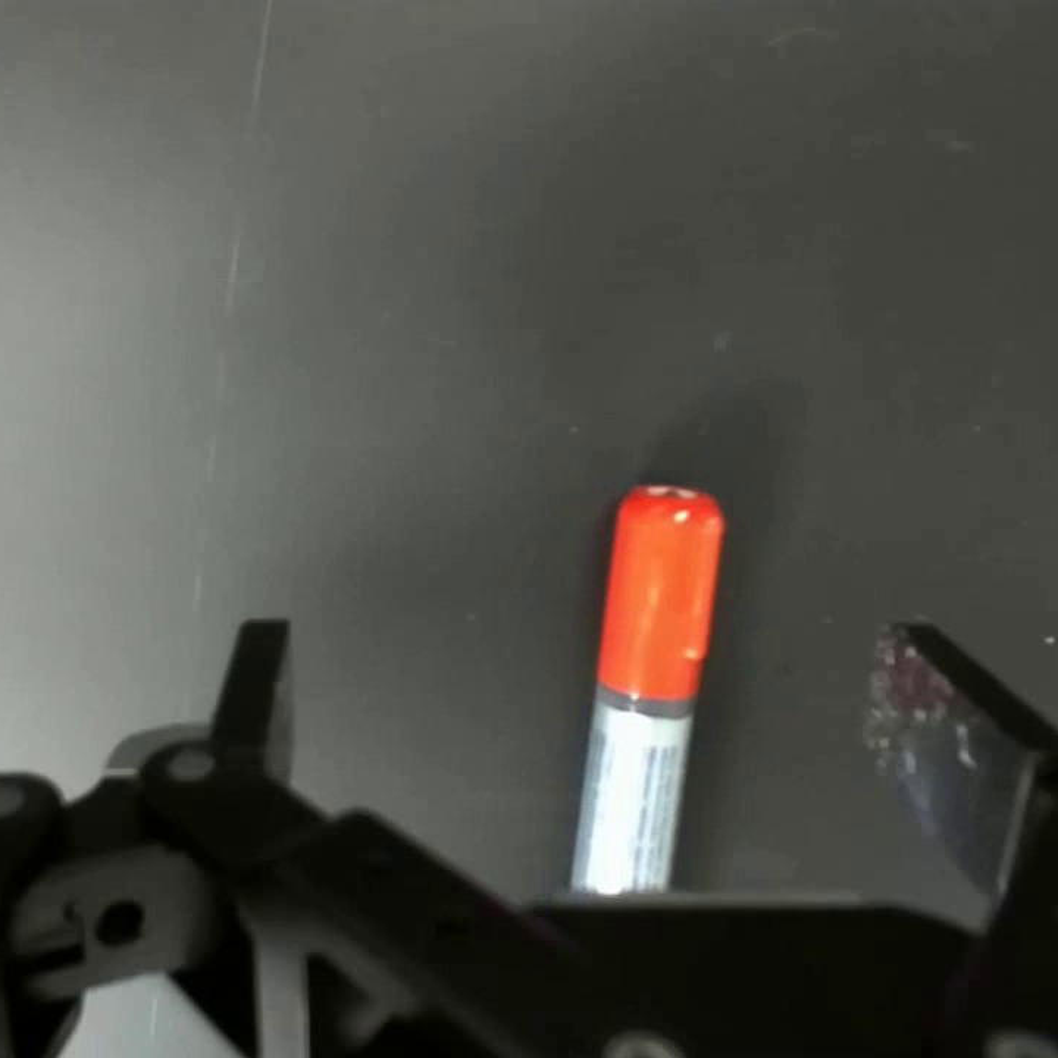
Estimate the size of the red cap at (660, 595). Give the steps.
Real size ≈ 3.7 cm
Edge pixels: (646, 697), (675, 488)
Size in pixels = √((675 - 646)² + (697 - 488)²) = 211 px
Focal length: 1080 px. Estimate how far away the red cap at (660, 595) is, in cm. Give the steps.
Depth = focal length · real size / size in pixels = 1080 · 3.7 / 211 = 18.9 cm
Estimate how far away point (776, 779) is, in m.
0.216
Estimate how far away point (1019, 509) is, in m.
0.206
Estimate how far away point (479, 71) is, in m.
0.183
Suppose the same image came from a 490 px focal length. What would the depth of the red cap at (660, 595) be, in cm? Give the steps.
Depth = focal length · real size / size in pixels = 490 · 3.7 / 211 = 8.6 cm
